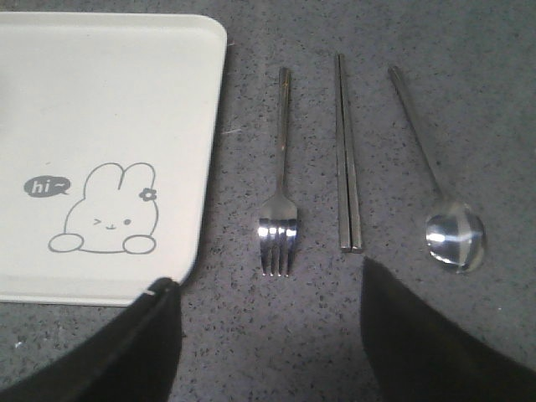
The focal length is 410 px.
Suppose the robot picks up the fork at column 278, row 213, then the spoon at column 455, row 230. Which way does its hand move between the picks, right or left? right
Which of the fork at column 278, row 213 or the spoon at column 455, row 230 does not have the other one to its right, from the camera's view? the spoon
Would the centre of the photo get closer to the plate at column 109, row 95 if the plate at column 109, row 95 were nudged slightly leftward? no
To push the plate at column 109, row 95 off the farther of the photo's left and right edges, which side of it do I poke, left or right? left
